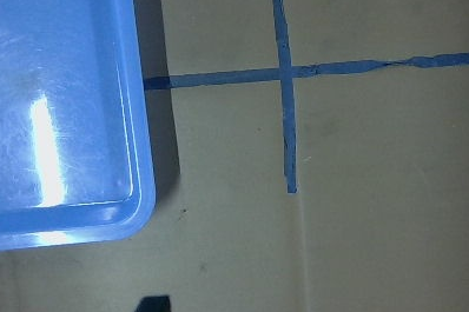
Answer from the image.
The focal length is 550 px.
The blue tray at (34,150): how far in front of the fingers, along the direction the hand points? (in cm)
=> 28.6
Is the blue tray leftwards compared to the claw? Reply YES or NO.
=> YES.
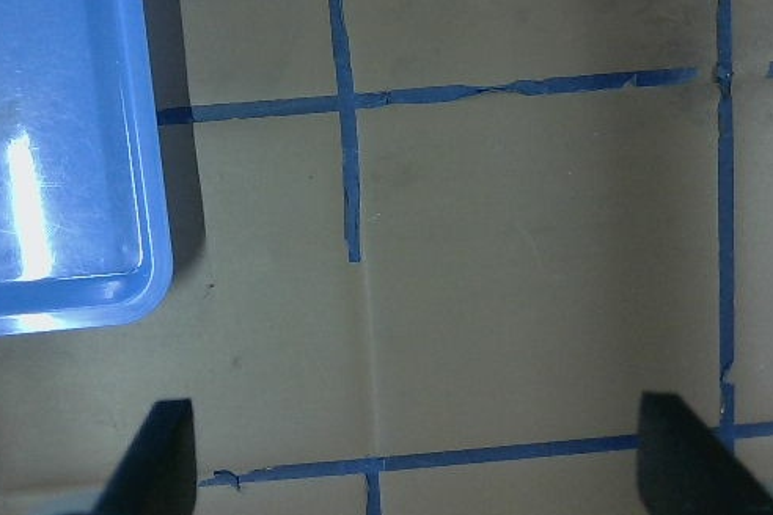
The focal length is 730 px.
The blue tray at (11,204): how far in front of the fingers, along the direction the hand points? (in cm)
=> 28.6
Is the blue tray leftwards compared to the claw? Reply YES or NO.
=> YES.
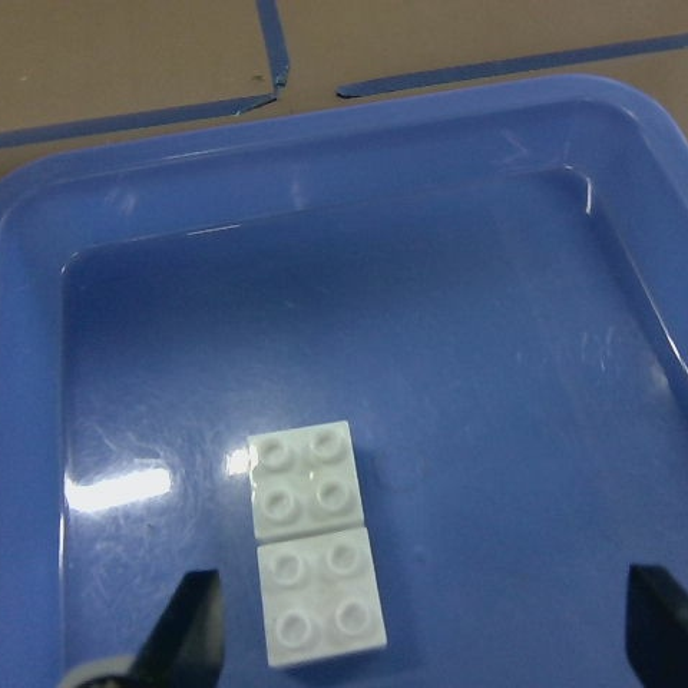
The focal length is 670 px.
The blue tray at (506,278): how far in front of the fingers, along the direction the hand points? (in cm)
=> 10.2
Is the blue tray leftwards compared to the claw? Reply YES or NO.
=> NO.
